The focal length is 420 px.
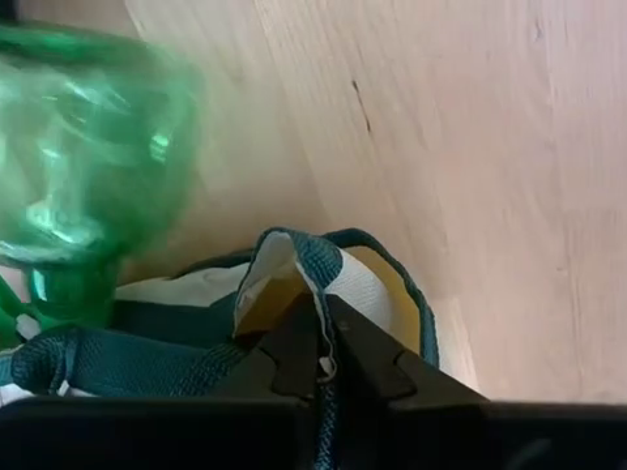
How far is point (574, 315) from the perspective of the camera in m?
0.200

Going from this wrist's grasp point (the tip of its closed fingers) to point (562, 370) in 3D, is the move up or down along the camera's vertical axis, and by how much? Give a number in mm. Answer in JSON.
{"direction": "down", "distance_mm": 45}

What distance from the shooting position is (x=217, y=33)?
0.513ft

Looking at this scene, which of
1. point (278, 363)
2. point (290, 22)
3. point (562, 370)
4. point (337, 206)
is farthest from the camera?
point (562, 370)

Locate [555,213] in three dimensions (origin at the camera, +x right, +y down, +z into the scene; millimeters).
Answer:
(98, -9, 180)

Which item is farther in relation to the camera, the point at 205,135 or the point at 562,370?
the point at 562,370

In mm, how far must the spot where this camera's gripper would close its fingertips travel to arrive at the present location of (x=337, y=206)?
81

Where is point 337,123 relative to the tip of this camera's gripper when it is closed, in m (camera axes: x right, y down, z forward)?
(0.009, -0.064, 0.059)

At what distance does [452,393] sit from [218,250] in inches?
5.87

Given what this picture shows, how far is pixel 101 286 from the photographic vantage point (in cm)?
14.9

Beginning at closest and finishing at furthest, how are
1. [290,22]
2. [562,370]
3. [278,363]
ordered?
[278,363] < [290,22] < [562,370]

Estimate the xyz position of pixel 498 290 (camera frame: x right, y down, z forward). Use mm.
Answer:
(82, 25, 197)

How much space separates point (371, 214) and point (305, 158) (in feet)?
0.122

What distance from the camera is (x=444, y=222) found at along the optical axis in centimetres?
18.4

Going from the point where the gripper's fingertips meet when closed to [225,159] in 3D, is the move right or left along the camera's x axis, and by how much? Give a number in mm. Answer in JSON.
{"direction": "left", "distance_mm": 38}

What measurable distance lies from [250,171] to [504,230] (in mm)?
110

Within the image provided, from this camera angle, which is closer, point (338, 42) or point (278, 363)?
point (278, 363)

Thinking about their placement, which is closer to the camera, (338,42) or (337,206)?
(338,42)

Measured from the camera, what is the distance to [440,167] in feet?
0.572

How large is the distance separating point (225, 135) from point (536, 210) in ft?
0.429

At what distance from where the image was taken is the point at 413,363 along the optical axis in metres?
0.070

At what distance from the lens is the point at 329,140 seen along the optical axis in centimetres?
17.2

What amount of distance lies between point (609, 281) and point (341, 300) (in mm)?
150

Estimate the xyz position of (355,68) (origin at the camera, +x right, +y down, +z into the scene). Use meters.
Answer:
(0.015, -0.062, 0.160)

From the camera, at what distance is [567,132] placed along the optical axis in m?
0.167

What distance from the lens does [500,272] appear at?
0.631 feet

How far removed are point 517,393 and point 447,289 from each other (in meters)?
0.073
